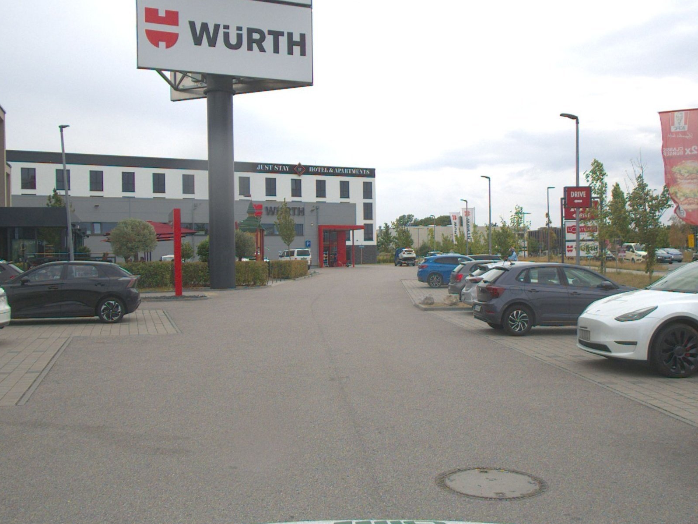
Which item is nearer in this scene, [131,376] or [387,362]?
[131,376]

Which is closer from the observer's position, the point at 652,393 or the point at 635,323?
the point at 652,393

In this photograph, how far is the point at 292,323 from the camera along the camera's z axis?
17562 mm

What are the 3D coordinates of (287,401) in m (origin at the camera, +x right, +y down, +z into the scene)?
(-0.67, 1.46, 7.72)

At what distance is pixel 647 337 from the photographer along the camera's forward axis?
9.37m

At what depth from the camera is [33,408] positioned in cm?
751

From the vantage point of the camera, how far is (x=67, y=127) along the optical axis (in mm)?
25645

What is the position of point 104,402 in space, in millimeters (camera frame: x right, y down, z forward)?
(-2680, 1471, 7779)

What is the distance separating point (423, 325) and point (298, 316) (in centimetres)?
406

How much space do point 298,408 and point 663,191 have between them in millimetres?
23803

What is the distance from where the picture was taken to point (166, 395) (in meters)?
8.16

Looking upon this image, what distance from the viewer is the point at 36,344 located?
13.6m

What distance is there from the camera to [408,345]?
42.2ft

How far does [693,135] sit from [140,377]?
22038mm

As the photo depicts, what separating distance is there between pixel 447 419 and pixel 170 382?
3.99 metres

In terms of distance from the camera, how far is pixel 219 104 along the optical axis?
33.1 meters

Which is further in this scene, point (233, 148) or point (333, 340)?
point (233, 148)

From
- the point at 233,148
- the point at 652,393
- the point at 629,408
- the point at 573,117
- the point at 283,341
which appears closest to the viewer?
the point at 629,408

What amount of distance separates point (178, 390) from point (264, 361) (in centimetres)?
252

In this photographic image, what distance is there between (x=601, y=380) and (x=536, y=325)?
5.57 meters

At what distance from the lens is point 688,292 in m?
9.71

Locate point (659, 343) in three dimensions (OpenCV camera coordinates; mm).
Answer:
(3959, 984, 8993)

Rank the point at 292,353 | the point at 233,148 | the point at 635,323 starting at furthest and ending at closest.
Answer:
the point at 233,148 > the point at 292,353 > the point at 635,323
